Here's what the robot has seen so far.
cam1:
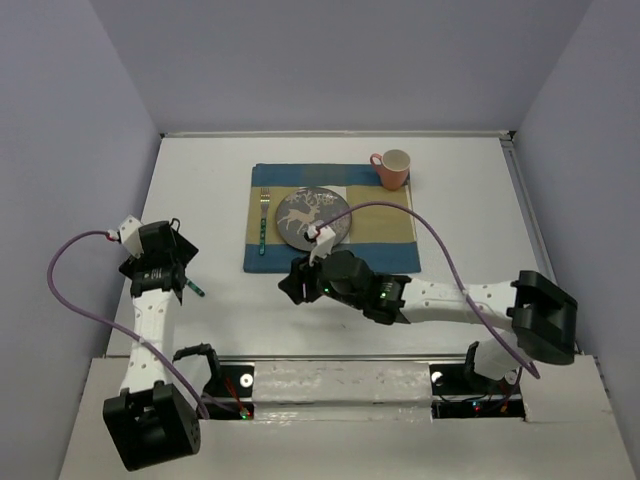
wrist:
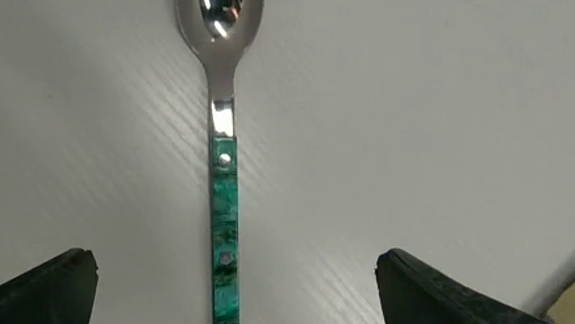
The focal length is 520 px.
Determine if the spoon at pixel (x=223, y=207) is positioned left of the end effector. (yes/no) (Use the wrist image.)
Yes.
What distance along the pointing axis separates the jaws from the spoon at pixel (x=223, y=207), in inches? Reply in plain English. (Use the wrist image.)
The spoon at pixel (x=223, y=207): 2.9 in.
